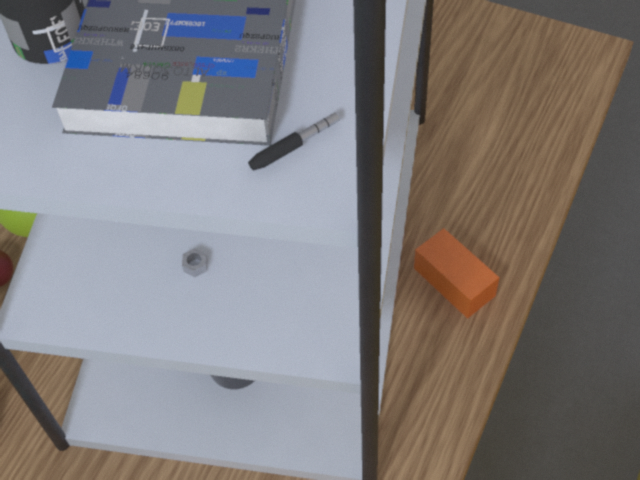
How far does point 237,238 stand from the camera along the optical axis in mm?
823

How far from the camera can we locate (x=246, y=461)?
36.68 inches

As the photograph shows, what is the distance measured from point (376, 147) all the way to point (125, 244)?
1.252 feet

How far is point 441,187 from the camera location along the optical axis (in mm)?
1118

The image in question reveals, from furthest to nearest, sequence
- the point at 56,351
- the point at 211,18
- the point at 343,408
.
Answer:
the point at 343,408
the point at 56,351
the point at 211,18

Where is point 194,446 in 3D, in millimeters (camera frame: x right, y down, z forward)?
(-119, 196, 942)

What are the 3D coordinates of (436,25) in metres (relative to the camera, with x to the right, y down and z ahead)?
(0.148, -0.272, 1.257)

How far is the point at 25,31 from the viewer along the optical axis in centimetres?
62.8

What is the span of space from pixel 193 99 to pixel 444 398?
488 mm

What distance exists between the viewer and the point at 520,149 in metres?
1.143

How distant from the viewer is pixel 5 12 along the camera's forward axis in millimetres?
619

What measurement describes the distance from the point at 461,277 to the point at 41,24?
52.8 centimetres

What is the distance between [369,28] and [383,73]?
33mm

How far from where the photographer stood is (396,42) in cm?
65.6

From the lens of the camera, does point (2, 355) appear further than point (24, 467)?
No

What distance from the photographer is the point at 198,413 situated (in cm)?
96.0

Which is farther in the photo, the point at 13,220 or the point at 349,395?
the point at 13,220

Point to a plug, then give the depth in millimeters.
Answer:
[290, 143], 601 millimeters

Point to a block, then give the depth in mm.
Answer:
(456, 273), 1010 mm
